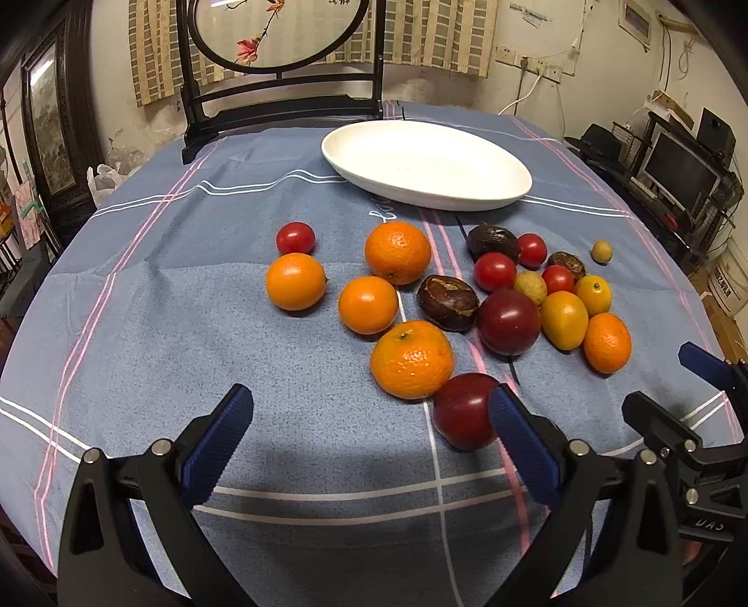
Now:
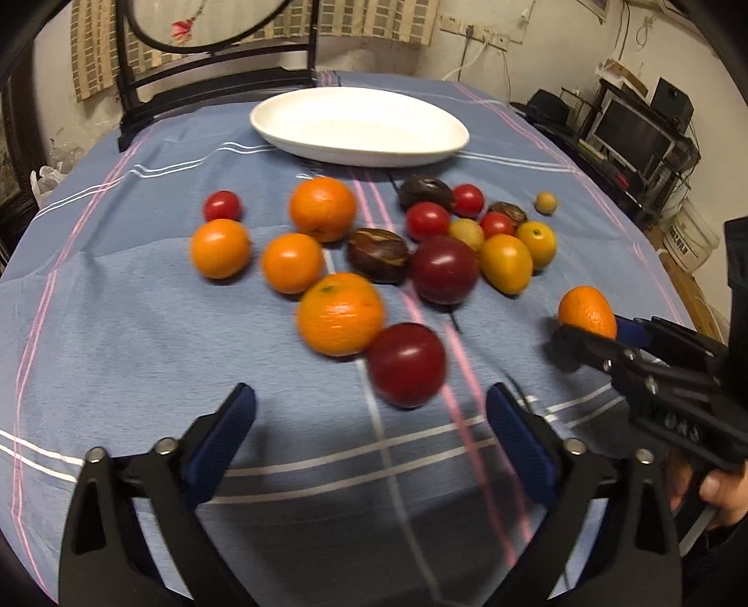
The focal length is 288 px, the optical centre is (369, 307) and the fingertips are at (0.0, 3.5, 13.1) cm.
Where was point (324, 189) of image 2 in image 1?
[400, 234]
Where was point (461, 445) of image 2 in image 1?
[508, 488]
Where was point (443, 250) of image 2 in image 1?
[511, 304]
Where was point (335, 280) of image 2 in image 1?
[411, 328]
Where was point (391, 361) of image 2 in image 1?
[456, 408]
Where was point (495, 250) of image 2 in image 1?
[557, 306]
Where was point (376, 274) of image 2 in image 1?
[445, 322]
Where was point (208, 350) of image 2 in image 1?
[277, 380]
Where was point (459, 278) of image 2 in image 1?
[523, 332]
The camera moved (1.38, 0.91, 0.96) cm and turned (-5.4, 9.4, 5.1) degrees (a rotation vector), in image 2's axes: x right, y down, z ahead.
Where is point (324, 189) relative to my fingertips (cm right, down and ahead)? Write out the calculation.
Same point in image 1: (400, 234)
Lens distortion: too large to triangulate
Depth ≈ 16.6 cm
Right of the camera ≈ -2.8 cm
Down from the camera ≈ -7.3 cm
Offset = (right, down, depth) - fingertips = (-2.8, -7.3, 16.6) - (0.0, 3.5, 13.1) = (-2.8, -10.8, 3.5) cm
Between the fingers? no
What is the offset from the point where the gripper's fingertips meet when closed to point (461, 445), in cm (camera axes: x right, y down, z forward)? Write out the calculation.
Same point in image 1: (508, 488)
Lens distortion: too large to triangulate
Depth ≈ 12.2 cm
Right of the camera ≈ 4.4 cm
Down from the camera ≈ 6.7 cm
Offset = (right, down, depth) - fingertips = (4.4, 6.7, 12.2) - (0.0, 3.5, 13.1) = (4.4, 3.2, -0.9) cm
Between the fingers? no
